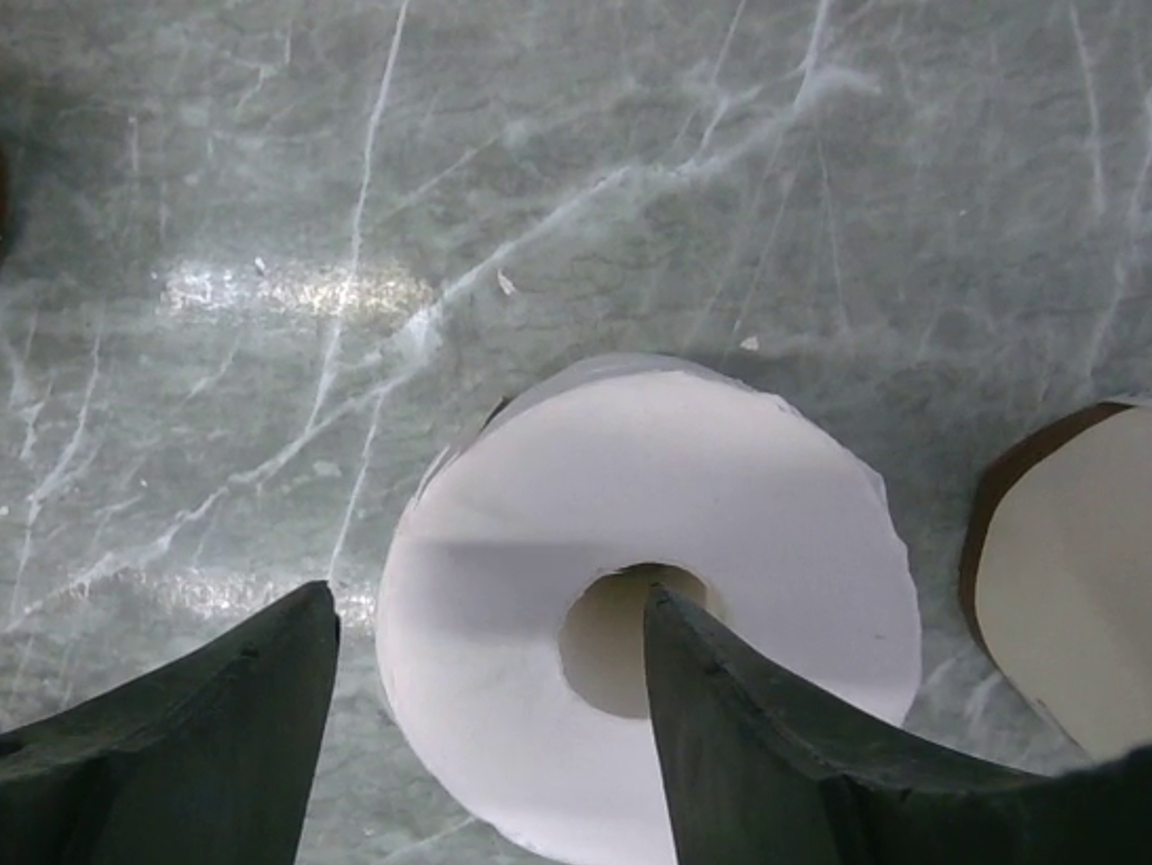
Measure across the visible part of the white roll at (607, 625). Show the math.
True span ≈ 11.0 cm
Endpoints: (417, 750), (860, 460)
Span in pixels = sqrt((860 - 417)^2 + (750 - 460)^2) = 529 px
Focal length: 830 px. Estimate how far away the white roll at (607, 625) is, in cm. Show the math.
Depth = focal length * true span / span in pixels = 830 * 11.0 / 529 = 17.3 cm
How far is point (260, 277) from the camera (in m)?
0.265
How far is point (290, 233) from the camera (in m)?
0.261
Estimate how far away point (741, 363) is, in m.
0.255
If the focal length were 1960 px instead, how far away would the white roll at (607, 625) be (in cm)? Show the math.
Depth = focal length * true span / span in pixels = 1960 * 11.0 / 529 = 40.8 cm
